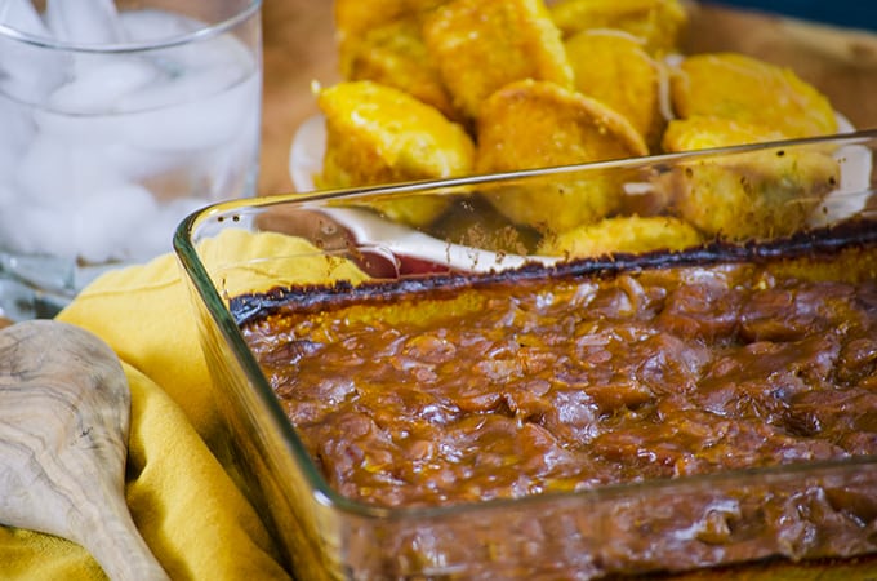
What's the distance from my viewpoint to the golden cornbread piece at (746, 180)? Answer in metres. Roughly 0.604 m
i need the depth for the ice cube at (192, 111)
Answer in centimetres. Roughly 66.0 cm
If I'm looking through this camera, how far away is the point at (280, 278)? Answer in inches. Roughly 22.7 in
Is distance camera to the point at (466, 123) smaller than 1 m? Yes
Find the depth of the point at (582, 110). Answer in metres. Roughly 0.647 m
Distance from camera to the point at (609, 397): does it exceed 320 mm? Yes
